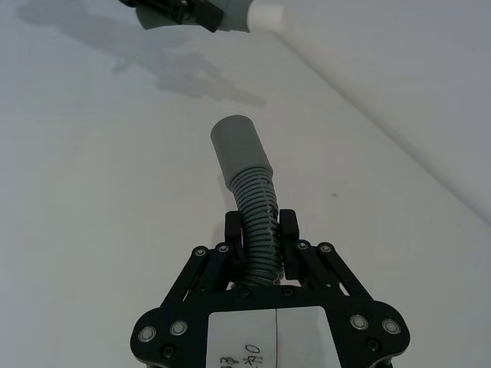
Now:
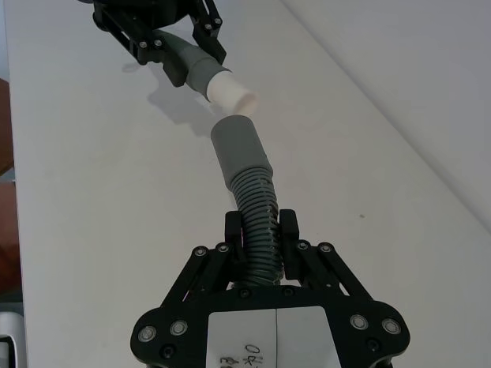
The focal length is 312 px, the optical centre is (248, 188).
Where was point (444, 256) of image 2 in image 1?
[399, 212]
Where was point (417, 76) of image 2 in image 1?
[343, 47]
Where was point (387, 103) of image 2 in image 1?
[320, 78]
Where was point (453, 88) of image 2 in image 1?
[377, 52]
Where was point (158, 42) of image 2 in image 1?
moved
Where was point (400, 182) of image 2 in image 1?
[345, 150]
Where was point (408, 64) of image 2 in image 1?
[332, 37]
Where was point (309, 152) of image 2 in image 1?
hidden
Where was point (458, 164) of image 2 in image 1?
[396, 124]
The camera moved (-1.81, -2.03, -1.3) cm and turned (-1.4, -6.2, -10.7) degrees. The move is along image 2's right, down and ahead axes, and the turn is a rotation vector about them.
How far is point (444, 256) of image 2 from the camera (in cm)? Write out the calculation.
Same point in image 1: (399, 212)
Lens distortion: small
With the camera's turn undone = (399, 212) rotated by (1.4, 6.2, 10.7) degrees = (435, 238)
Parallax in y = 238 - 256 = -18 px
Pixels from centre = 238 - 188 = 50 px
Depth = (focal length * move down - pixels from centre * move ahead) / parallax = (312 * (-2.03) - 50 * (-1.3)) / (-18) = (-633.36 - (-65)) / (-18) = -568.36 / (-18) = 31.6 cm
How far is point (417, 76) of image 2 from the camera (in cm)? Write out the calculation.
Same point in image 1: (343, 47)
Lens distortion: small
With the camera's turn undone = (343, 47) rotated by (1.4, 6.2, 10.7) degrees = (410, 56)
Parallax in y = 56 - 76 = -20 px
Pixels from centre = 56 - 188 = -132 px
Depth = (focal length * move down - pixels from centre * move ahead) / parallax = (312 * (-2.03) - (-132) * (-1.3)) / (-20) = (-633.36 - 171.6) / (-20) = -804.96 / (-20) = 40.2 cm
